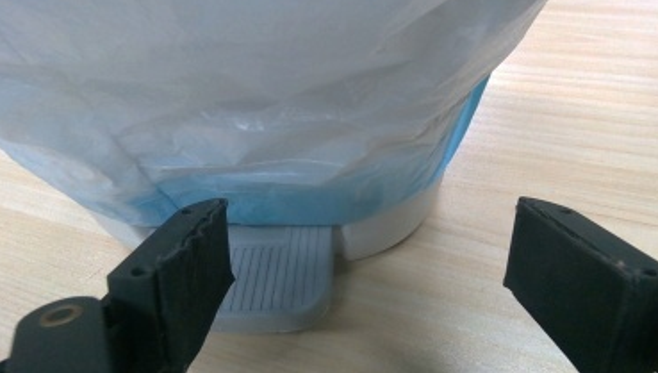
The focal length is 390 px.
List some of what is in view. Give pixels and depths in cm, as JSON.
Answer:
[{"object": "thin plastic liner", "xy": [250, 91], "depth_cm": 8.3}, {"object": "grey ribbed pedal", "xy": [279, 275], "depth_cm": 12.5}]

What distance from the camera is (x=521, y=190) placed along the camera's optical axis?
17.8cm

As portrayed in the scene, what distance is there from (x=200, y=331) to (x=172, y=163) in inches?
1.79

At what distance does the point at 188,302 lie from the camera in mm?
71

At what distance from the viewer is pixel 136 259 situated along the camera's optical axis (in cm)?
6.6

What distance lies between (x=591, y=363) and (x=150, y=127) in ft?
0.332

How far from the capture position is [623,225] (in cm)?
16.0

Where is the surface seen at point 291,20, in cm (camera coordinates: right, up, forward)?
(-0.7, 3.0, 7.1)

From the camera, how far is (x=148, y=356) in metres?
0.063

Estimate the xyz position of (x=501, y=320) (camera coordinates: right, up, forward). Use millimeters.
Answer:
(63, -49, 139)

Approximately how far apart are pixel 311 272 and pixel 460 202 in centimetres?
8.6

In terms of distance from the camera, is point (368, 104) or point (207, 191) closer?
point (368, 104)

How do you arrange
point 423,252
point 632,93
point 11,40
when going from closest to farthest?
point 11,40, point 423,252, point 632,93

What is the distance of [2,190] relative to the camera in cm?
21.0

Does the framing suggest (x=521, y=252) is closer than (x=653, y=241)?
Yes

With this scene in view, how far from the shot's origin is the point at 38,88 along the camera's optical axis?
3.05 inches

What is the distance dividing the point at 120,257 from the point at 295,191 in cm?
10.8

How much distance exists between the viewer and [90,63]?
0.245 feet
